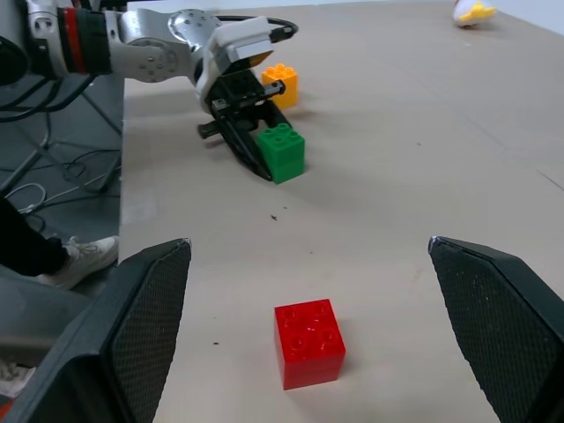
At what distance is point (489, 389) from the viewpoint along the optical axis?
0.246 ft

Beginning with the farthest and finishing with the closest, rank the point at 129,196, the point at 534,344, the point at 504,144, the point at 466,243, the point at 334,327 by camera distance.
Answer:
the point at 504,144
the point at 129,196
the point at 334,327
the point at 466,243
the point at 534,344

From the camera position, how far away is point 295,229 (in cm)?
27.0

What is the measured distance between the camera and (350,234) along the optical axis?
268 millimetres

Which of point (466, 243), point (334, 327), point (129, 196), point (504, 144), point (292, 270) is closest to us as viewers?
point (466, 243)

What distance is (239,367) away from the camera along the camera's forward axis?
0.630 ft

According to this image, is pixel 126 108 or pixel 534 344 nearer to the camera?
pixel 534 344

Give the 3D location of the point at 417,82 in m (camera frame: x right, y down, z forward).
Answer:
(0.193, -0.177, 0.482)

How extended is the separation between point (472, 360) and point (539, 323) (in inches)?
1.03

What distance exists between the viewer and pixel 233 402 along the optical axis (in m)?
0.179

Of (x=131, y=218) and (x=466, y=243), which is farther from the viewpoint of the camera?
(x=131, y=218)

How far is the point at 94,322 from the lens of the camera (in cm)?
6.0

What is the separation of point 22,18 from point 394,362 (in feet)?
1.244

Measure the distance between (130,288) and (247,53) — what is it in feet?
0.805

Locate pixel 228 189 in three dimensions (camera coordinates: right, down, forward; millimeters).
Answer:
(-42, -18, 304)

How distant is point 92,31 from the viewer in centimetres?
30.7

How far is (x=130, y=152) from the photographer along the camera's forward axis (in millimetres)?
341

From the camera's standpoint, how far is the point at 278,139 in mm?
296

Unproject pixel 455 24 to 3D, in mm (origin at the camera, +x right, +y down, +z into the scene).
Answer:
(350, -366, 684)

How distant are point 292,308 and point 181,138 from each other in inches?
9.62

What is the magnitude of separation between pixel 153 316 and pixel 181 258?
0.070 feet

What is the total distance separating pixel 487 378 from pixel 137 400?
2.87 inches

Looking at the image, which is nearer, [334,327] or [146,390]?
[146,390]
